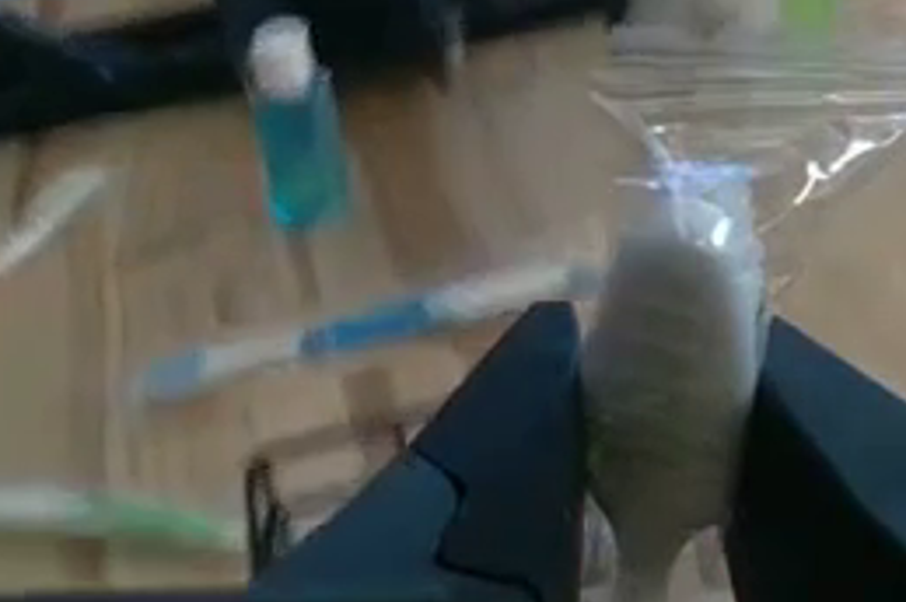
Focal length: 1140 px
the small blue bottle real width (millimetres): 35
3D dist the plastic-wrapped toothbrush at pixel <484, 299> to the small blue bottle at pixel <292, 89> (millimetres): 118
